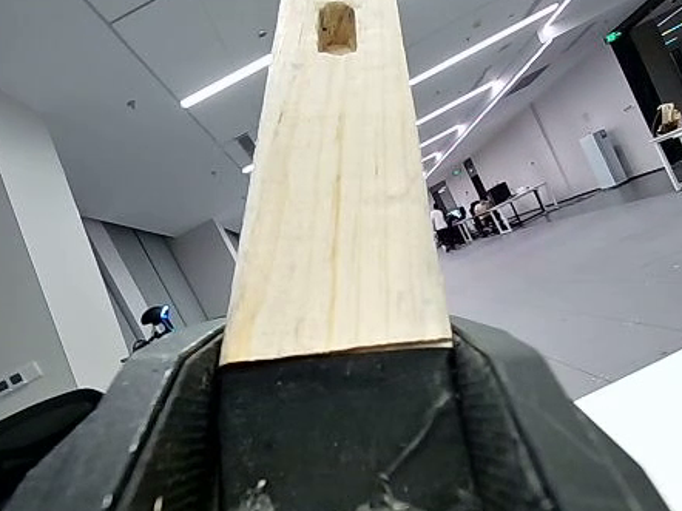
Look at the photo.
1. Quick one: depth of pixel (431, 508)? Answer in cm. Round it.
around 6 cm
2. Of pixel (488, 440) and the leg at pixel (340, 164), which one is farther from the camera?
the leg at pixel (340, 164)
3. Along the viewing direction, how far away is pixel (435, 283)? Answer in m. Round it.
around 0.08 m
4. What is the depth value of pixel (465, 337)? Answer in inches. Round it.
around 3 in
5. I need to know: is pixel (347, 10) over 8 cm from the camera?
yes
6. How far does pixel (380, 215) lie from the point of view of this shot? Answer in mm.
around 93 mm
